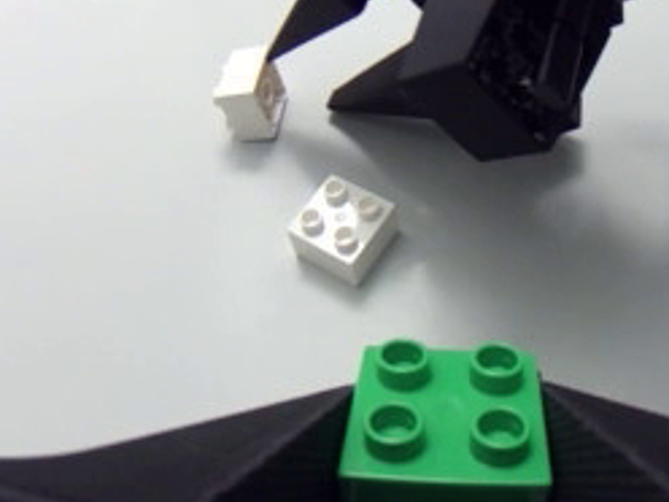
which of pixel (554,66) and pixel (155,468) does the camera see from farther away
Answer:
Pixel (554,66).
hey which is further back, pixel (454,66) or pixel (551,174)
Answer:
Pixel (551,174).
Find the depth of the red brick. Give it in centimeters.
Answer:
No red brick in this image.
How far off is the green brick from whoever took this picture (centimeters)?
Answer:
9.1 cm.
